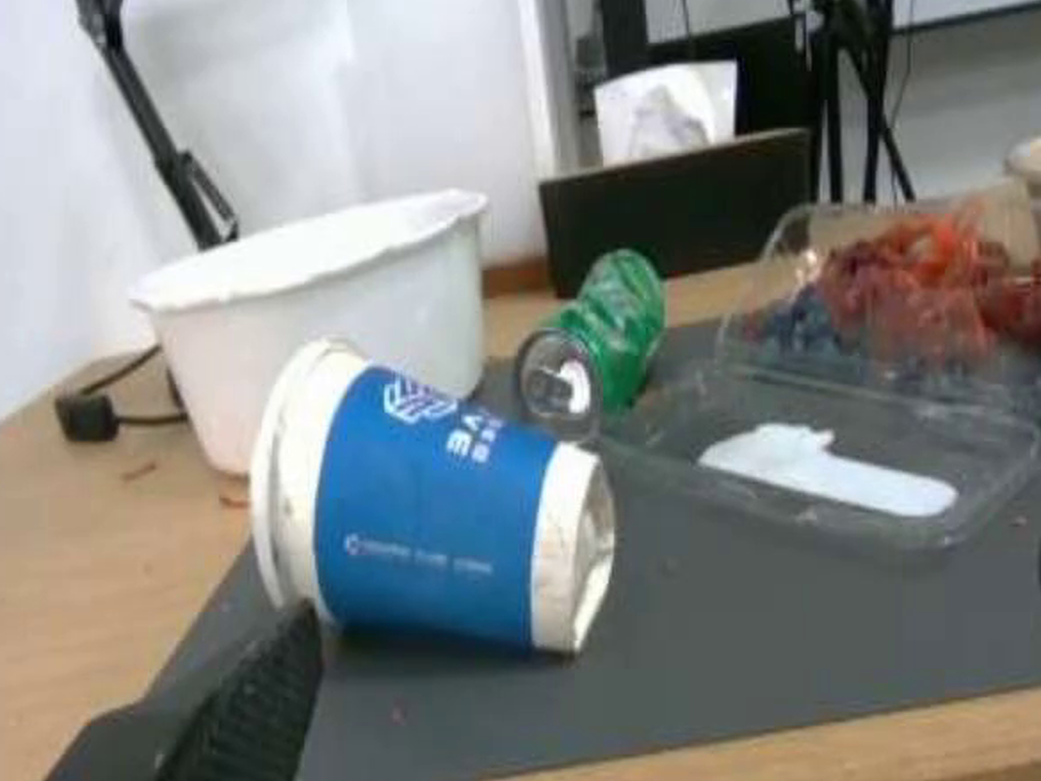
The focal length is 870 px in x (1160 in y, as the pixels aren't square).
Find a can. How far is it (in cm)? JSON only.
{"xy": [410, 509], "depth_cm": 30.6}
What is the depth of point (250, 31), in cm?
79.2
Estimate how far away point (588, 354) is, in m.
0.447
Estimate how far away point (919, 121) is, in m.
2.694
